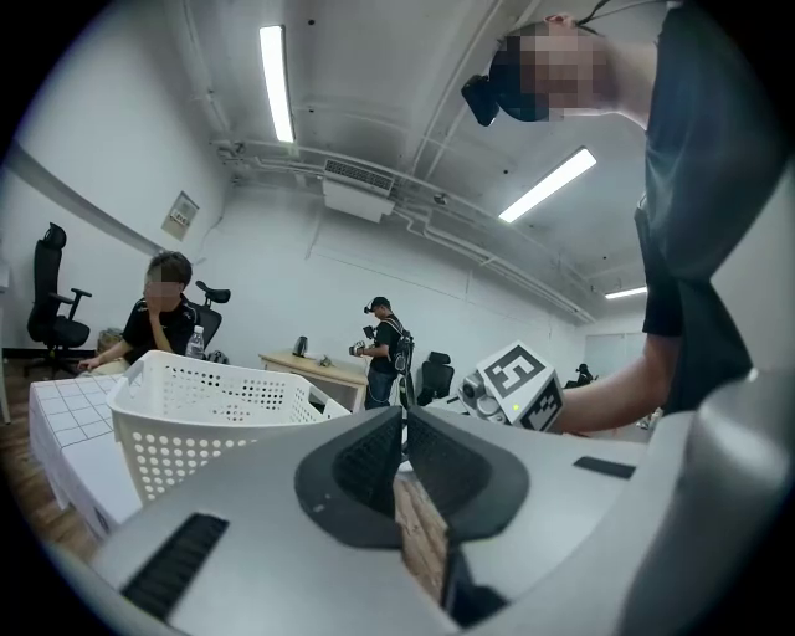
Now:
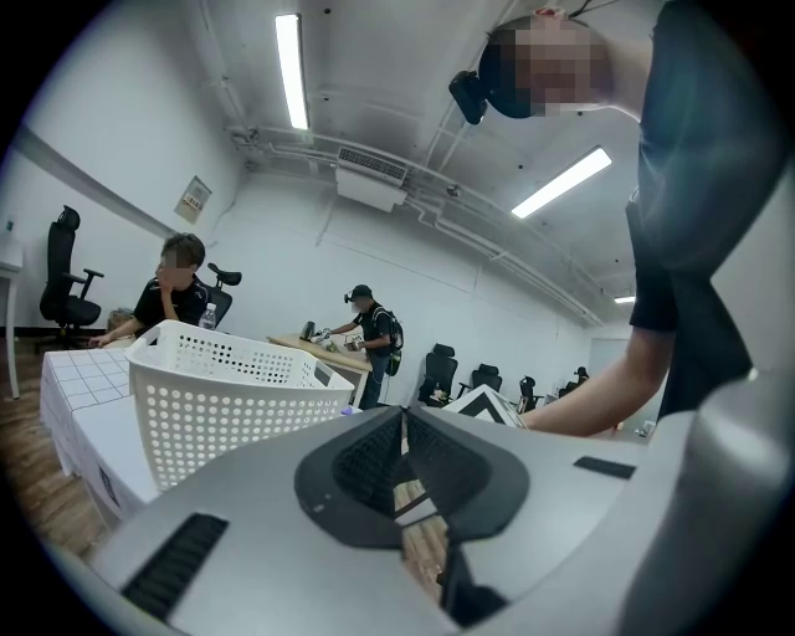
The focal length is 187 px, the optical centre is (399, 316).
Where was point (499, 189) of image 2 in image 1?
[486, 195]
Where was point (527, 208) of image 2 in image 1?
[514, 212]
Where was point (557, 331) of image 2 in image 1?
[550, 330]
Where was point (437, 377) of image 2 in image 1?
[435, 385]
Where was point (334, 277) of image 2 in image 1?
[325, 290]
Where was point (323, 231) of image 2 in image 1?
[312, 244]
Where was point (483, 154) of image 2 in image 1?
[468, 161]
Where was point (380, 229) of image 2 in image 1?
[369, 239]
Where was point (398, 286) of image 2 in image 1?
[389, 296]
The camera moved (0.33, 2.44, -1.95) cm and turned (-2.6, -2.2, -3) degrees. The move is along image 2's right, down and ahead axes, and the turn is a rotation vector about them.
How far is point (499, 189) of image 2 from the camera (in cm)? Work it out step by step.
Match in image 1: (486, 195)
Lens distortion: too large to triangulate
Depth by eye ≈ 231.8 cm
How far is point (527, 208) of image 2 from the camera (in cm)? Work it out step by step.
Match in image 1: (514, 212)
Lens distortion: too large to triangulate
Depth by eye ≈ 178.9 cm
